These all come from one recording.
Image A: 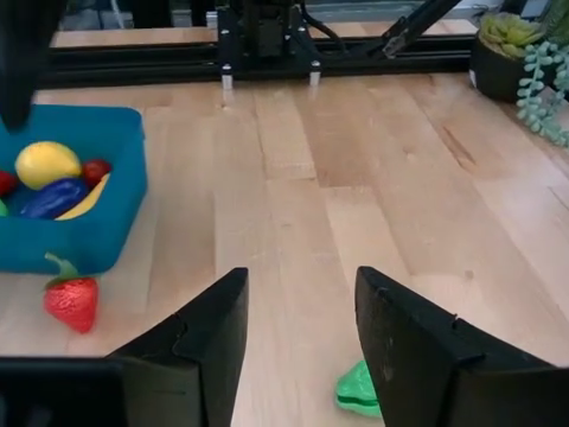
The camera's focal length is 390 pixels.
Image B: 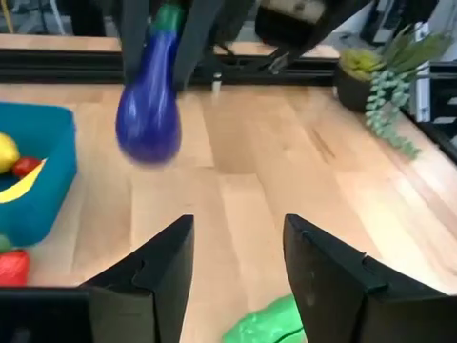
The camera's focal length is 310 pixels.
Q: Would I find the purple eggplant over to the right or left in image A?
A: left
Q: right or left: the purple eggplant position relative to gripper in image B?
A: left
